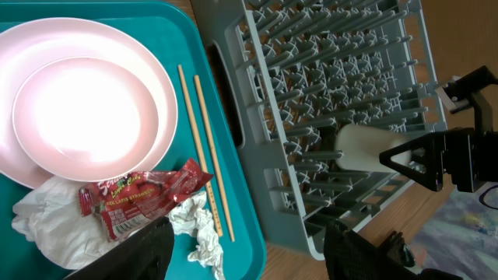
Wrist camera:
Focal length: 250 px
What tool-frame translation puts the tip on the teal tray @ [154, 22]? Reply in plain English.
To get to the teal tray: 0.124m to the left, 0.066m up and 0.290m forward.
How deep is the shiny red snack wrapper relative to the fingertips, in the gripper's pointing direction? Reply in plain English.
0.137m in the pointing direction.
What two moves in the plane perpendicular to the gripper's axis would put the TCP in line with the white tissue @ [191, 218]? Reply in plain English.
The alignment correction needed for the white tissue @ [191, 218] in the tool frame is 0.071m to the left and 0.146m down.
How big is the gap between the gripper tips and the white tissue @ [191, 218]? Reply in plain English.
roughly 0.229m
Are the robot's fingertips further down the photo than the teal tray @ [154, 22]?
Yes.
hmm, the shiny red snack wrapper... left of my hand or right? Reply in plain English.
For the shiny red snack wrapper, it's left.
